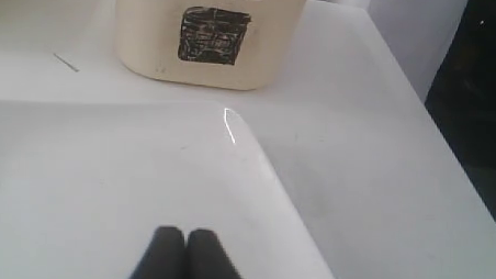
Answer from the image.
**Along the direction of approach, how far does the large white plate seen at (57,210) lie ahead of the tips in cm? No need to be exact.**
20

**left or right of the gripper, the large white plate seen at (57,210)?**
left

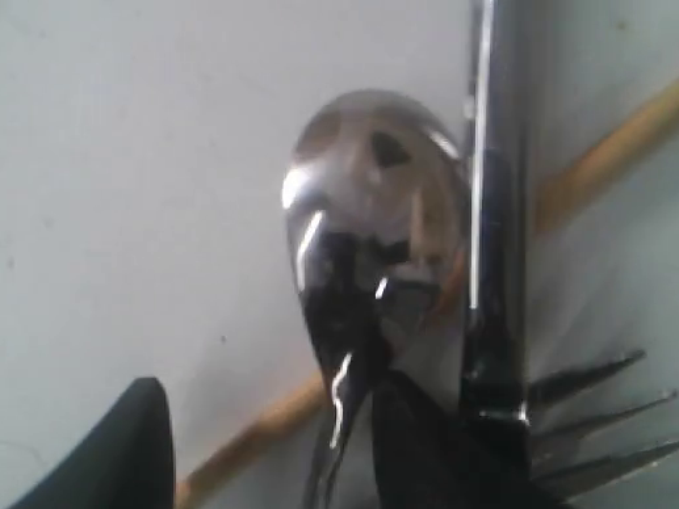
**Along the direction of approach, how far does the wooden chopstick seen at (259,440) lie ahead of the tips in cm? No need to be exact.**
1

**left or right of the gripper, the fork tines seen at (600,420)?**
right

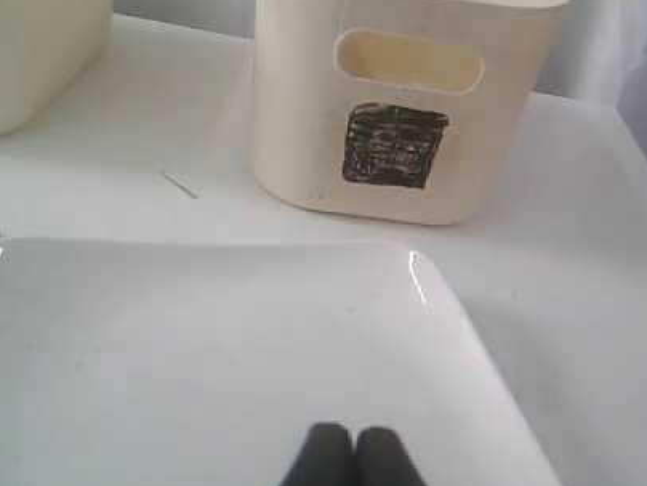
**Along the direction of approach, how far does the square bin seen at (397,69) lie ahead of the tips in cm? No need to be exact.**
43

**left or right of the gripper, the plate seen at (167,430)?**
left

